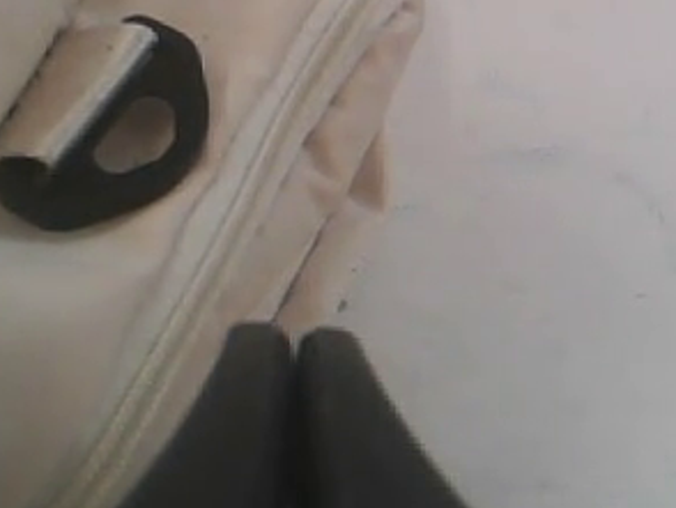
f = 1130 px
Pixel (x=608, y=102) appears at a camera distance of 44.2 cm.
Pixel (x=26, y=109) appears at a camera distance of 21.7 cm.
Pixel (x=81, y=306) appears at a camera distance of 18.5 cm.
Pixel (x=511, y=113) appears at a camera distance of 43.7 cm.
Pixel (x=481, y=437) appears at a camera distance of 32.1 cm.
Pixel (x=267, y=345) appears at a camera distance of 11.2 cm.
